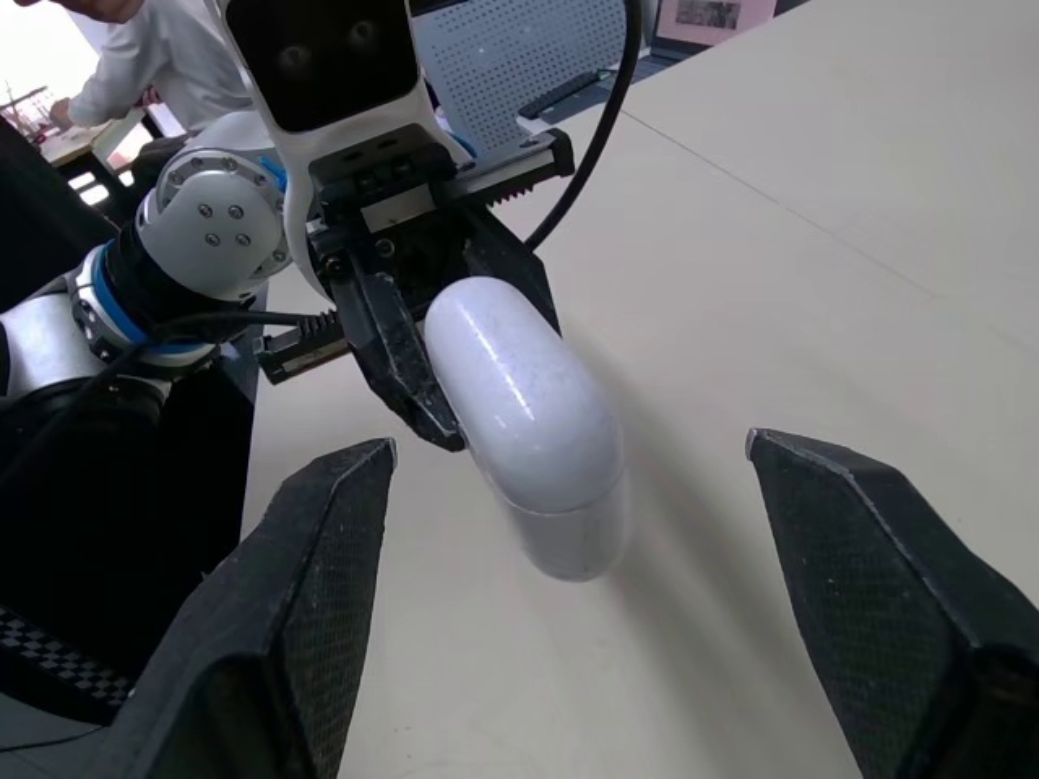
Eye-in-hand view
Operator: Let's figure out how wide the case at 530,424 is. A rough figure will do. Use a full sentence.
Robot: The case at 530,424 is approximately 2cm in width.
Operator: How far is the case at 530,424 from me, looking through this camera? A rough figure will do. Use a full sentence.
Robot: The camera is separated from the case at 530,424 by 9cm.
